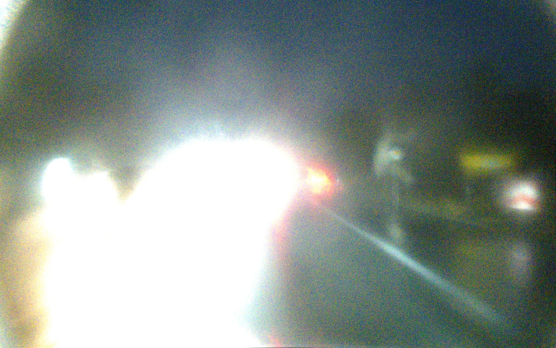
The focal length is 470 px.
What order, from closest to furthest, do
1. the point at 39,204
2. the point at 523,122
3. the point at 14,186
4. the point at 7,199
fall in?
1. the point at 523,122
2. the point at 39,204
3. the point at 7,199
4. the point at 14,186

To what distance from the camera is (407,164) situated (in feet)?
88.3

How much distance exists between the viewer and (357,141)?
90.3 ft

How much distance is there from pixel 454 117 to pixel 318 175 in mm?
32744

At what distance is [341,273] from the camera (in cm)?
722

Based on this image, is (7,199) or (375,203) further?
(375,203)

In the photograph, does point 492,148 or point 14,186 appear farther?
point 14,186

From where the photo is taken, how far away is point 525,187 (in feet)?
43.7

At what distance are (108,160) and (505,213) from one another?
36.0 feet

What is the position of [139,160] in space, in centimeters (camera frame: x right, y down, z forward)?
(-358, -24, 1167)

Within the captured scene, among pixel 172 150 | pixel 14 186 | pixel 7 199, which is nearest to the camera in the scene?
pixel 172 150

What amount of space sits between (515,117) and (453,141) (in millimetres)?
2443

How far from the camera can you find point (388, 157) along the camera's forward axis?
27152mm

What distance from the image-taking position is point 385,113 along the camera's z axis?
2705 cm

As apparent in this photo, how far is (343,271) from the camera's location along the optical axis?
7.34 meters

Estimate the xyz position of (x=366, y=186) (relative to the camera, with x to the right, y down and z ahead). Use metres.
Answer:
(4.90, 0.87, 27.23)

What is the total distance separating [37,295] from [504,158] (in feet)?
56.5

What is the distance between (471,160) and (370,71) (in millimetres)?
10187

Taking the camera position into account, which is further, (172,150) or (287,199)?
(287,199)

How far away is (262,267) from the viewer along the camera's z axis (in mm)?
7506

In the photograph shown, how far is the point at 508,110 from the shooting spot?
59.6ft

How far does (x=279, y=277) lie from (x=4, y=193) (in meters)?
21.2

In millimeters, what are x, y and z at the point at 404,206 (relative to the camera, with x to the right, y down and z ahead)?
(7033, 1959, 26848)
